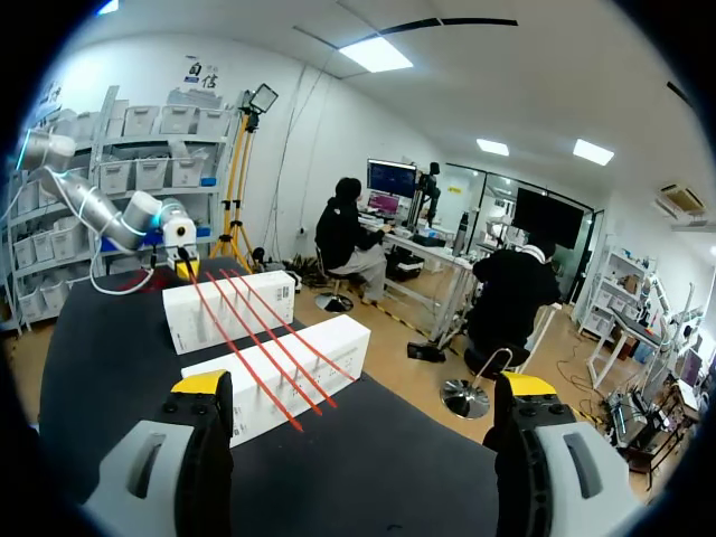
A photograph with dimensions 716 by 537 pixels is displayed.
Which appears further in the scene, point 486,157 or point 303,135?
point 486,157

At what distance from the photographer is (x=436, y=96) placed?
240.8 cm

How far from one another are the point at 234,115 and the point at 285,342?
2.011 metres

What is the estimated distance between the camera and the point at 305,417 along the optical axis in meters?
0.298

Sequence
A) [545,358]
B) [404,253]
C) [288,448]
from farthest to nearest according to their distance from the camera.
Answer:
[404,253]
[545,358]
[288,448]

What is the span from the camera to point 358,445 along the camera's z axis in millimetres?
269

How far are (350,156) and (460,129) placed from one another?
2067 millimetres

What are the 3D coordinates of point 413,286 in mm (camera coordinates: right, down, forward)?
(671, 180, 3170)

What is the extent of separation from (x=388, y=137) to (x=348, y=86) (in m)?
1.246

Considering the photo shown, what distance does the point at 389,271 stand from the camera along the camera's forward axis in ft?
10.574

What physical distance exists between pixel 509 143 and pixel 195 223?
4592mm

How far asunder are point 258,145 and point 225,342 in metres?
2.413

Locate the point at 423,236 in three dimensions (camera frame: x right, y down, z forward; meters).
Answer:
(0.492, -0.308, 1.901)

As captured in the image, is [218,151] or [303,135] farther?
[303,135]

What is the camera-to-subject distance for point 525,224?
1.595 m

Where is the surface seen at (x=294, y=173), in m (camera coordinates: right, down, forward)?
(-0.837, -1.205, 2.590)

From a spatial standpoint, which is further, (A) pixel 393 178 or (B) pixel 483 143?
(B) pixel 483 143

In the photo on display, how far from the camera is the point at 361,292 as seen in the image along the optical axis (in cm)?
256.0

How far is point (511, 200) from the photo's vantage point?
4697mm

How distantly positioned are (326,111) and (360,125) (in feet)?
2.320

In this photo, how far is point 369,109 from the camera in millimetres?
3017

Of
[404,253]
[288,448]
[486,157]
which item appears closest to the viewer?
[288,448]

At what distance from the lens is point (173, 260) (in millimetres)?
391
